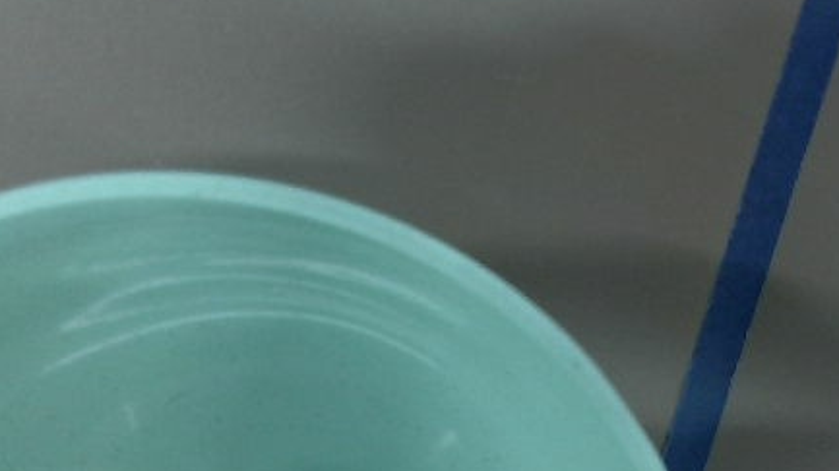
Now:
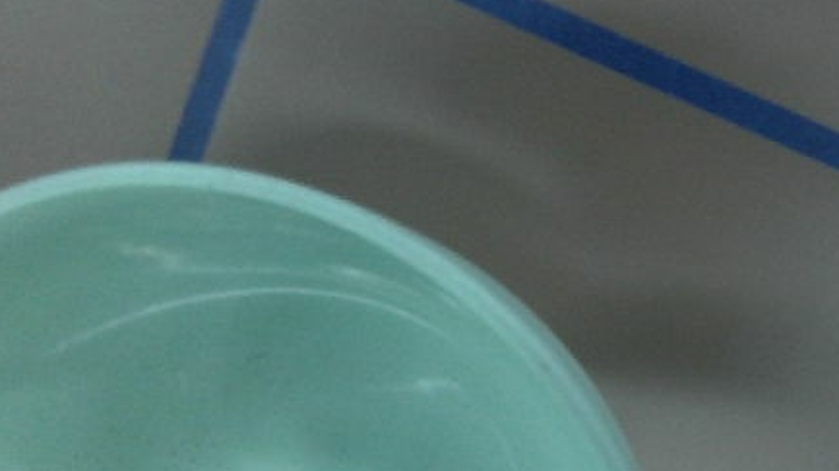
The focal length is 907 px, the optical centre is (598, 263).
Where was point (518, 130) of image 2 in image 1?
out of view
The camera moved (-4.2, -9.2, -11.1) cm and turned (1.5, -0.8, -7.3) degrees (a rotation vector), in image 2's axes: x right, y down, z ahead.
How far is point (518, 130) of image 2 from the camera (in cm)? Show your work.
In image 1: out of view, so can't triangulate
Depth by eye ≈ 25.9 cm
